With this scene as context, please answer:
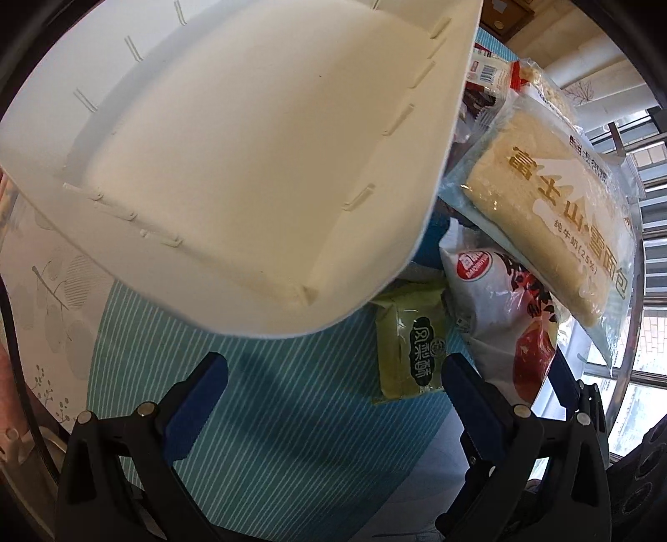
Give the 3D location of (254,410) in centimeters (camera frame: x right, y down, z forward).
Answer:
(-3.7, 6.0, 10.7)

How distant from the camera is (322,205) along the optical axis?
117 millimetres

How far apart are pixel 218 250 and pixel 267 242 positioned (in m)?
0.023

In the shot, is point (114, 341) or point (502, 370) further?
point (114, 341)

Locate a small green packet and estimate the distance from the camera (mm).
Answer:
[411, 346], 105 mm

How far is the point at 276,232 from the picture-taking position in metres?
0.113

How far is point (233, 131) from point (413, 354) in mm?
141

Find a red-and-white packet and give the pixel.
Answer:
[505,316]

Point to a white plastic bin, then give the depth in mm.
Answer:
[234, 158], 111 mm

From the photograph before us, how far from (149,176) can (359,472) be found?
0.197 m

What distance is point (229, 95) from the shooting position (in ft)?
0.364

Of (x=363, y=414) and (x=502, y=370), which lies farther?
(x=363, y=414)

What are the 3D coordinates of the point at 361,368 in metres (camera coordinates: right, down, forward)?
(0.014, 0.040, 0.115)

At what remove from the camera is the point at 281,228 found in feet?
0.371

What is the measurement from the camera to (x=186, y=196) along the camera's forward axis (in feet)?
0.347

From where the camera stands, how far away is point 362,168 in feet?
0.394

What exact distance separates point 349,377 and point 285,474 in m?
0.067

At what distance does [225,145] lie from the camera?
0.362 feet

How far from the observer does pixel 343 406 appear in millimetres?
114
